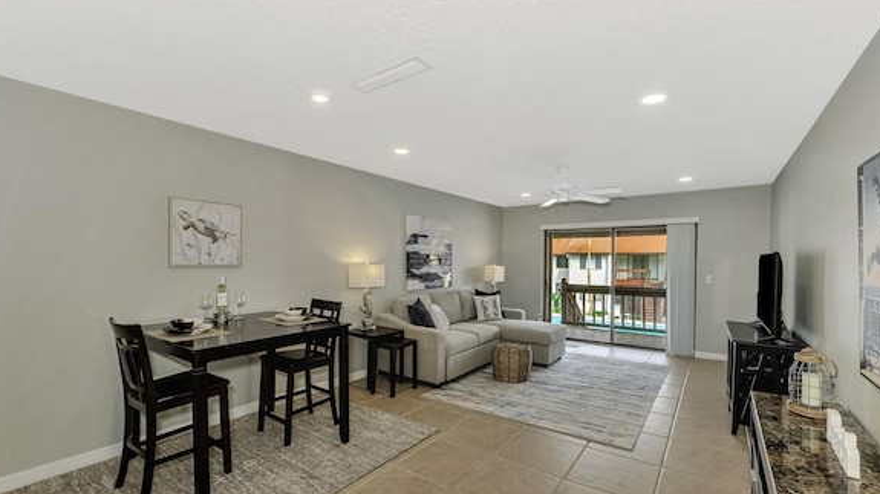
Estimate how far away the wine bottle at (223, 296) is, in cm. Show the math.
Opposite edges: (223, 275), (221, 322)
True span ≈ 39.1 cm
Span in pixels = √((223 - 221)² + (322 - 275)²) = 47 px
Focal length ≈ 390 px
Depth = focal length × true span / span in pixels = 390 × 39.1 / 47 = 324.4 cm
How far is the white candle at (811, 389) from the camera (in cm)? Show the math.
Opposite edges: (810, 372), (810, 407)
True span ≈ 19.6 cm
Span in pixels = 407 - 372 = 35 px
Depth = focal length × true span / span in pixels = 390 × 19.6 / 35 = 218.4 cm
